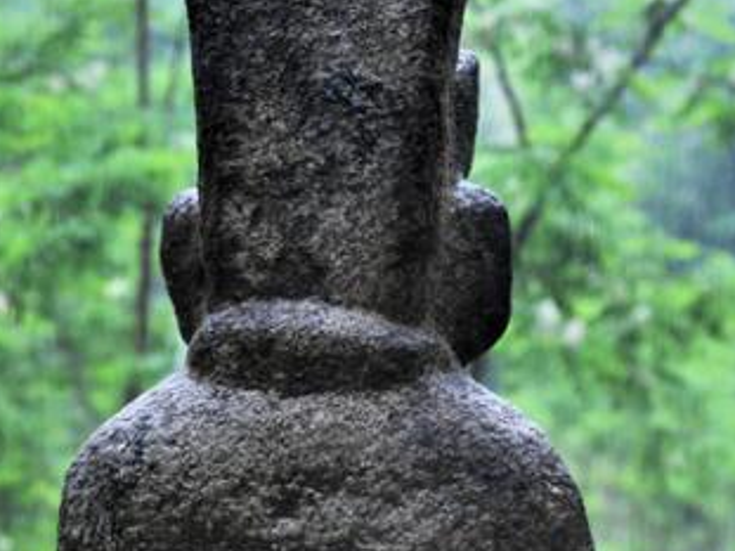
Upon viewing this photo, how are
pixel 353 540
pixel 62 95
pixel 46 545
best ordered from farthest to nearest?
pixel 46 545, pixel 62 95, pixel 353 540

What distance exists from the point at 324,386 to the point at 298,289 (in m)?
0.18

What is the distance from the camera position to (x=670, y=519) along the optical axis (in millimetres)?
14931

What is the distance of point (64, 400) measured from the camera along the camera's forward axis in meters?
11.5

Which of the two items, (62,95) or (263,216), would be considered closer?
(263,216)

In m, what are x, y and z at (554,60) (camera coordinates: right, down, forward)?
(0.83, -0.96, 8.99)

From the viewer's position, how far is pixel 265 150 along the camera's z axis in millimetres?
3409

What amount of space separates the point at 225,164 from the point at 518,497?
753 mm

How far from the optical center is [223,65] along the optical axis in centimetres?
344

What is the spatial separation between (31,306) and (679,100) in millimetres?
3208

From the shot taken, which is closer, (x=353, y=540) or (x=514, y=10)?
(x=353, y=540)

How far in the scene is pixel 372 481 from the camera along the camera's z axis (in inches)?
127

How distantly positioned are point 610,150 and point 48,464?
3441 mm

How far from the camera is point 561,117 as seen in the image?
1041 cm

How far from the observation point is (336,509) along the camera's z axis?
127 inches

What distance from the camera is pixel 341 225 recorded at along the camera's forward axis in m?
3.38

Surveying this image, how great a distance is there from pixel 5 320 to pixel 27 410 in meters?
1.42

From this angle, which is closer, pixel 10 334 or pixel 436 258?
pixel 436 258

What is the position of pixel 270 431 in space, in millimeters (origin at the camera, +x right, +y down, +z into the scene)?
(-157, 253, 3279)

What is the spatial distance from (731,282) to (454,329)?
594 cm

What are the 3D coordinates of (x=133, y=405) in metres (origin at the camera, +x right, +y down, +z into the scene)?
(-0.40, 0.22, 3.43)

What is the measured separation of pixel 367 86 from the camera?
3388 millimetres

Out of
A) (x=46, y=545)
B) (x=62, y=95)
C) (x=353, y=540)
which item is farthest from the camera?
(x=46, y=545)
